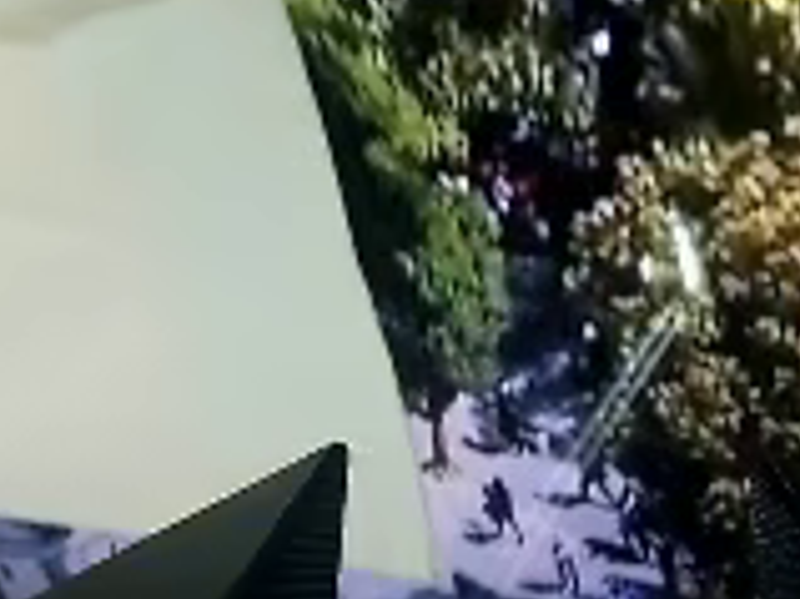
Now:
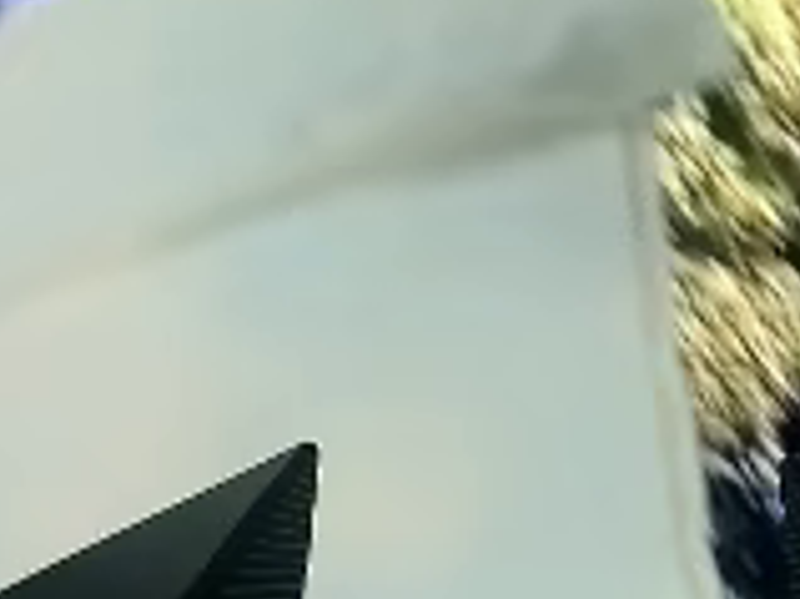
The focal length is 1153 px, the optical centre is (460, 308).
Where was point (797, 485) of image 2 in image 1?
on the gripper
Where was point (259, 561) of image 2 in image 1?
on the gripper
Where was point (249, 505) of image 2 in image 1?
on the gripper
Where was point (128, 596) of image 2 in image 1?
on the gripper
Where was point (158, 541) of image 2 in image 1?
on the gripper
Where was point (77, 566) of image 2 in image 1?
on the gripper
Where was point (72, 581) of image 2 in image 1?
on the gripper
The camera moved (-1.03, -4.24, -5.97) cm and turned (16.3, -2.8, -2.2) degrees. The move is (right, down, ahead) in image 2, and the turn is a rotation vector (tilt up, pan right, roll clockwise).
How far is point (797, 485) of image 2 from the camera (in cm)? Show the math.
Same point in image 1: it moves with the camera, so can't triangulate
Depth ≈ 15.8 cm
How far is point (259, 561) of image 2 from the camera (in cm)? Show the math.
Same point in image 1: it moves with the camera, so can't triangulate
Depth ≈ 14.3 cm
